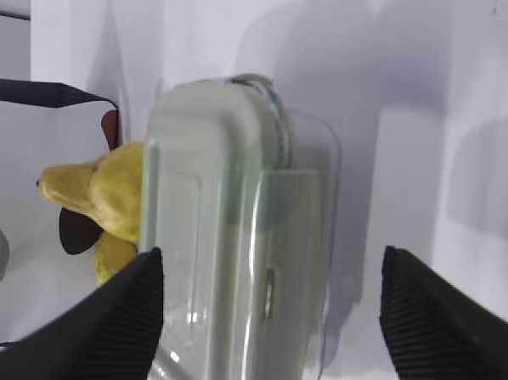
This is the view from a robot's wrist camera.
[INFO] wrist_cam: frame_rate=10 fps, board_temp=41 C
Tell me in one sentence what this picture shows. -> A pale green, box-like object lies on a light surface beside something yellow, with two dark gripper fingers at the bottom edge.
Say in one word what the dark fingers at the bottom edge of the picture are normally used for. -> Gripping
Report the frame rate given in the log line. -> The frame rate is 10 fps.
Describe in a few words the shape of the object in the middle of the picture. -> Rectangular with rounded corners
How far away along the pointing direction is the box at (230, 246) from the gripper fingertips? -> That'd be 2.5 centimeters.
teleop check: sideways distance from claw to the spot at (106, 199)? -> 9.9 centimeters left.
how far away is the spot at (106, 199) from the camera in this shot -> Approximately 26.1 centimeters.
